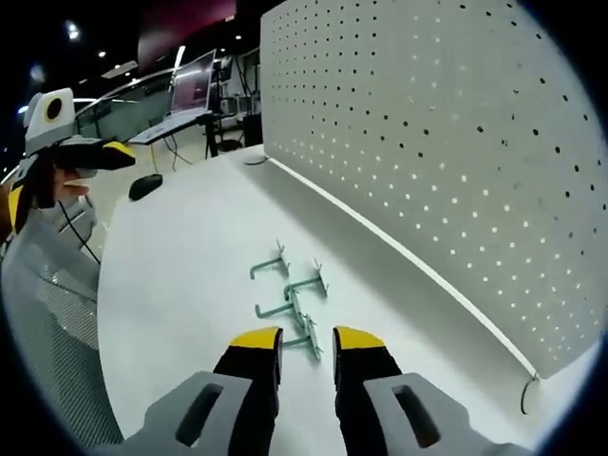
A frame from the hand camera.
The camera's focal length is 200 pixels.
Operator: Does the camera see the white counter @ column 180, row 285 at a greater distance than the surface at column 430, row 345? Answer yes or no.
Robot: yes
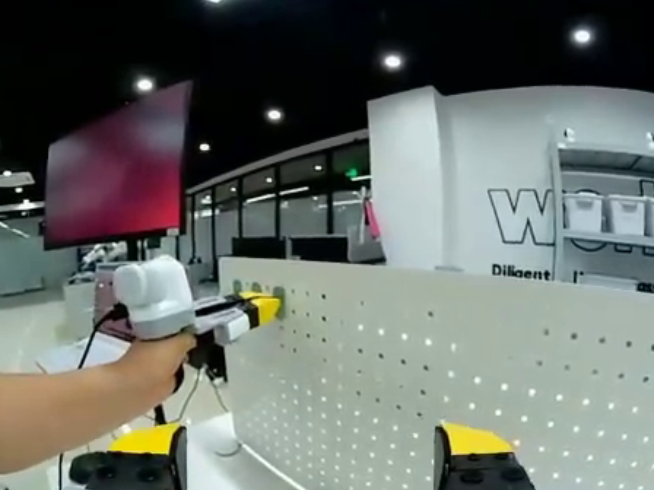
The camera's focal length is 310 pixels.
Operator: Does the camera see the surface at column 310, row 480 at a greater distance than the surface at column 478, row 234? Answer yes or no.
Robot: no
